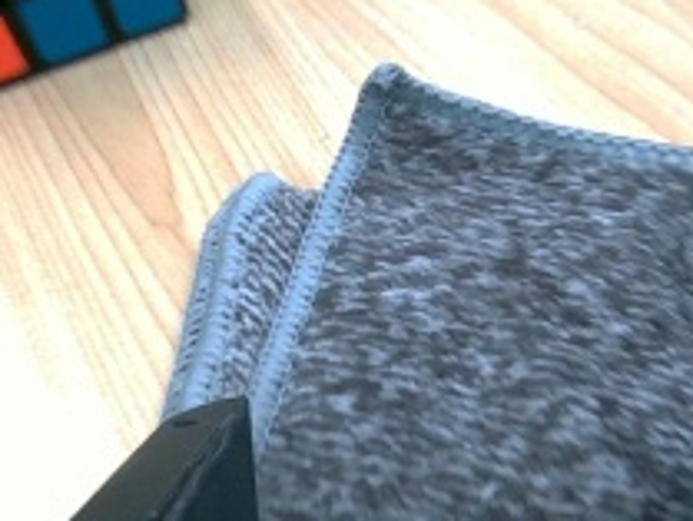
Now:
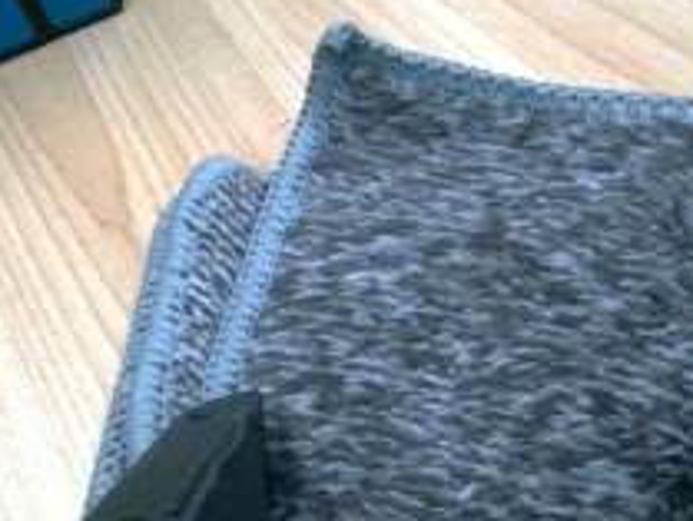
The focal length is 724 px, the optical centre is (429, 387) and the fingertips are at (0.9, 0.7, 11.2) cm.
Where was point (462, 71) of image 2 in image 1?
[492, 111]
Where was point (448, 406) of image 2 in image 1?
[472, 412]
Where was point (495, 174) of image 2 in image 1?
[518, 206]
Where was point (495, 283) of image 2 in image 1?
[518, 305]
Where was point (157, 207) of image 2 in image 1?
[205, 213]
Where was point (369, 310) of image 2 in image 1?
[404, 324]
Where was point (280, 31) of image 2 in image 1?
[319, 49]
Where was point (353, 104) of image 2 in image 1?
[392, 135]
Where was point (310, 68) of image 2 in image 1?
[353, 96]
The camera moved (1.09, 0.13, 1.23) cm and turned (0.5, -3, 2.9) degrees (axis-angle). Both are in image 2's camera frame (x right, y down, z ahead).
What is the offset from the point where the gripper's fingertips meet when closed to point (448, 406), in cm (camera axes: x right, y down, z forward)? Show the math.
Match in image 1: (472, 412)
Lens distortion: small
Corrected for the turn = (472, 412) rotated by (-0.5, 3, -2.9) degrees = (512, 415)
Parallax in x = 512 - 448 = 64 px
Pixels from centre = 512 - 429 = 83 px
Depth = (focal length * move right - pixels from centre * move ahead) / parallax = (724 * 1.09 - 83 * 1.23) / 64 = (789.16 - 102.09) / 64 = 687.07 / 64 = 10.7 cm
Right of the camera = (x - centre x) * depth / focal length = (448 - 429) * 10.7 / 724 = 0.3 cm
Down from the camera = (y - centre y) * depth / focal length = (406 - 387) * 10.7 / 724 = 0.3 cm
From the fingertips = (right, down, depth) - fingertips = (0.3, 0.3, 10.7) - (0.9, 0.7, 11.2) = (-0.6, -0.4, -0.5) cm
If I closed now, would that point be between the fingertips? yes
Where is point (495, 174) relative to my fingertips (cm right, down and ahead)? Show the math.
Match in image 1: (518, 206)
Lens distortion: small
Corrected for the turn = (518, 206) rotated by (-0.5, 3, -2.9) degrees = (547, 206)
Parallax in x = 547 - 495 = 52 px
Pixels from centre = 547 - 429 = 118 px
Depth = (focal length * move right - pixels from centre * move ahead) / parallax = (724 * 1.09 - 118 * 1.23) / 52 = (789.16 - 145.14) / 52 = 644.02 / 52 = 12.4 cm
Right of the camera = (x - centre x) * depth / focal length = (495 - 429) * 12.4 / 724 = 1.1 cm
Down from the camera = (y - centre y) * depth / focal length = (174 - 387) * 12.4 / 724 = -3.6 cm
From the fingertips = (right, down, depth) - fingertips = (1.1, -3.6, 12.4) - (0.9, 0.7, 11.2) = (0.2, -4.3, 1.2) cm
If I closed now, would that point be between the fingertips? no
